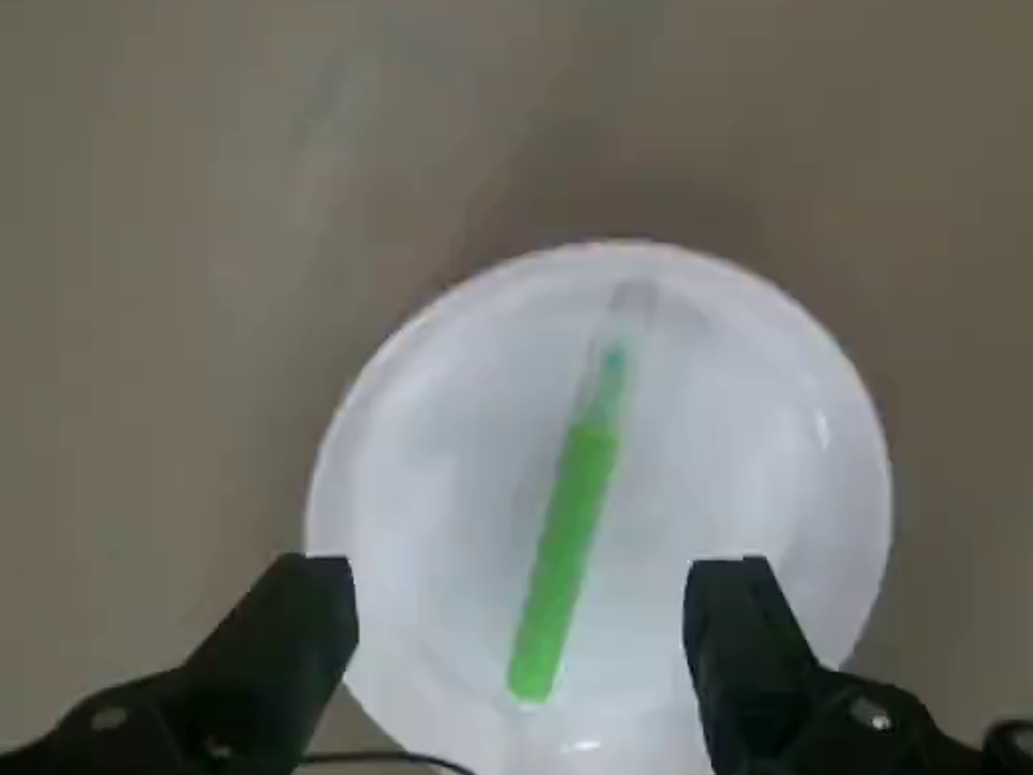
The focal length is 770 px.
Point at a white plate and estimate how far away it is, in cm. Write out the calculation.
Position in the image: (787, 422)
Endpoints: (366, 709), (821, 327)
Size in pixels = √((821 − 366)² + (709 − 327)²) = 594 px
Physical size ≈ 18.7 cm
Depth = focal length × physical size ÷ size in pixels = 770 × 18.7 ÷ 594 = 24.2 cm
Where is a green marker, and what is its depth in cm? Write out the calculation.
Position in the image: (571, 541)
Endpoints: (527, 703), (617, 342)
Size in pixels = √((617 − 527)² + (703 − 342)²) = 372 px
Physical size ≈ 12.5 cm
Depth = focal length × physical size ÷ size in pixels = 770 × 12.5 ÷ 372 = 25.9 cm
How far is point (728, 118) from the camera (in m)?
0.237
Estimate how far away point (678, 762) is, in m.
0.261
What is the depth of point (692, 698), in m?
0.260
